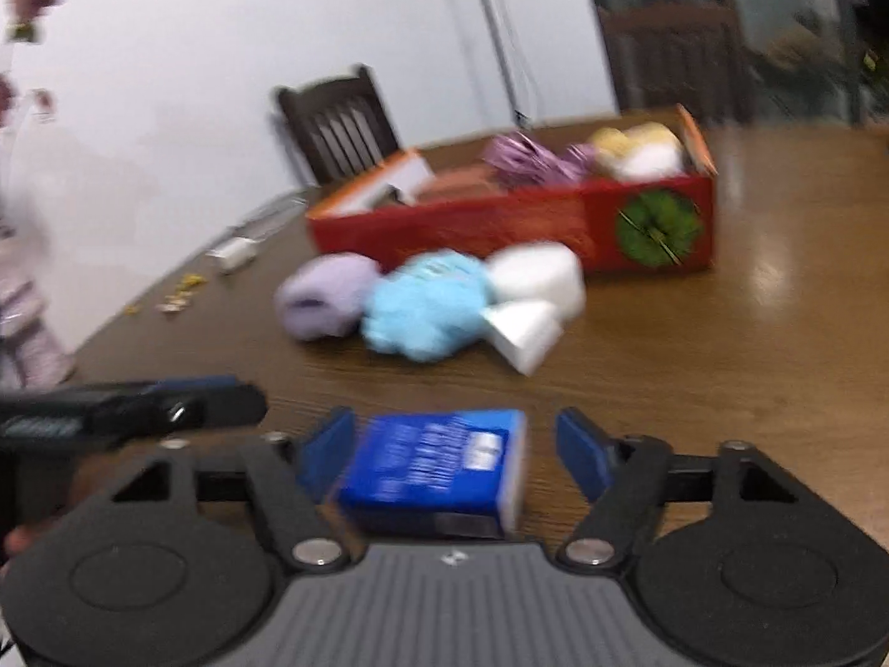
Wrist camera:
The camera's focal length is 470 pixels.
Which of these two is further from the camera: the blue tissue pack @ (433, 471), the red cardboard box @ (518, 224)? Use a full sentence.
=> From the camera's viewpoint, the farther of the blue tissue pack @ (433, 471) and the red cardboard box @ (518, 224) is the red cardboard box.
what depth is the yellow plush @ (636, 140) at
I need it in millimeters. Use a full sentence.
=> Looking through the camera, the yellow plush @ (636, 140) is about 400 mm away.
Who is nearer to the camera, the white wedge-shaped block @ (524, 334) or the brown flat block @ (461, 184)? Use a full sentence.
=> Comparing the white wedge-shaped block @ (524, 334) and the brown flat block @ (461, 184), the smaller distance from the camera belongs to the white wedge-shaped block.
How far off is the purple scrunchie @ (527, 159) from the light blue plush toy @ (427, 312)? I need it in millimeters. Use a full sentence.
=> The actual distance between the light blue plush toy @ (427, 312) and the purple scrunchie @ (527, 159) is close to 254 mm.
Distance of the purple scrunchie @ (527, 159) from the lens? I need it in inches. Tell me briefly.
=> The purple scrunchie @ (527, 159) is at a depth of 17.9 in.
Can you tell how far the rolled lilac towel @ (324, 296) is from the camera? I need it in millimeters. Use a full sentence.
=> In this image, the depth of the rolled lilac towel @ (324, 296) is roughly 300 mm.
